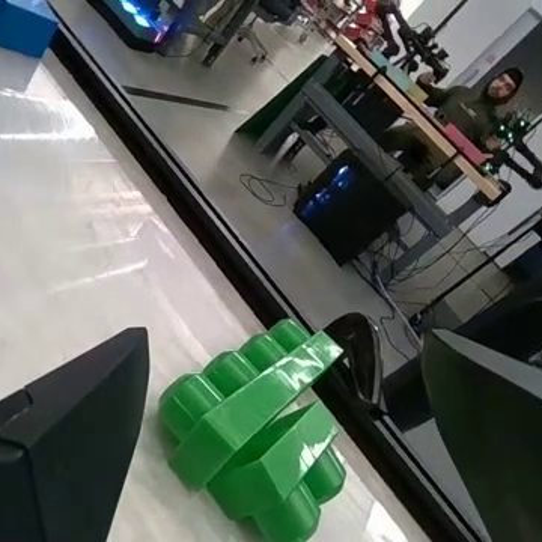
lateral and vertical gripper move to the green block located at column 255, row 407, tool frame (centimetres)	left: 0.3, down: 7.9
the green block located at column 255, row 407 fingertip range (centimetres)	11.6
